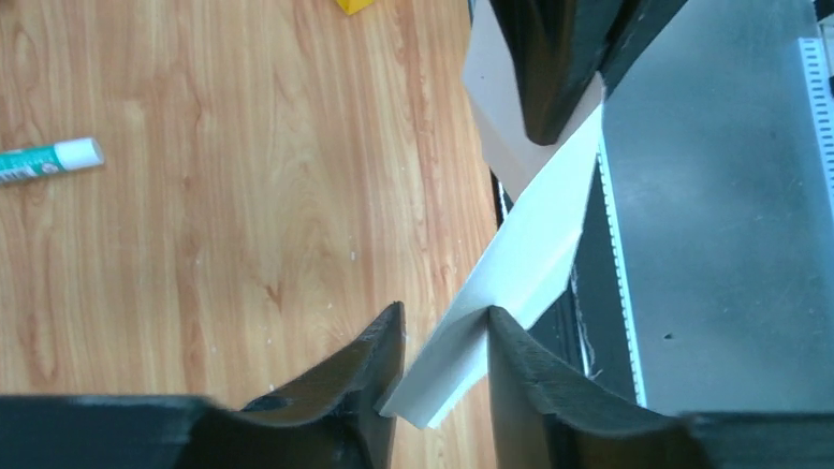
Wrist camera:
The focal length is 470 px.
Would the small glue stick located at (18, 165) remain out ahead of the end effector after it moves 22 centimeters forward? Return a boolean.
false
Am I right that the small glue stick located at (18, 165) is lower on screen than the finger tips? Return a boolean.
False.
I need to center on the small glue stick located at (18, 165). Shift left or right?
Easy: left.
